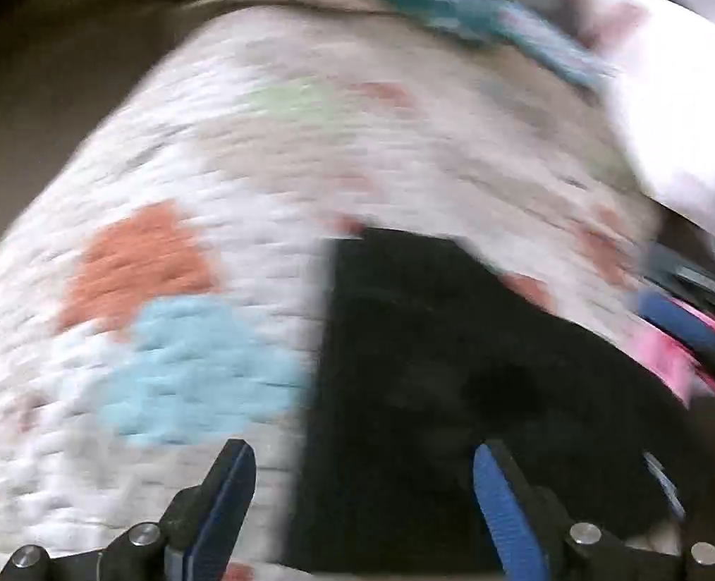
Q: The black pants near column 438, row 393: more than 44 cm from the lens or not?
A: No
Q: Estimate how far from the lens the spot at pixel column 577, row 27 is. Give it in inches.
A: 24.3 in
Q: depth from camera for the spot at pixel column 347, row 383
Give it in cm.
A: 22.0 cm
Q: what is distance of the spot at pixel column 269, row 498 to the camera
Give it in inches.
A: 6.9 in
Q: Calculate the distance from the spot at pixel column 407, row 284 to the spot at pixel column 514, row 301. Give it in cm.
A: 9.0 cm
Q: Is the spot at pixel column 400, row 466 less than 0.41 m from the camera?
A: Yes
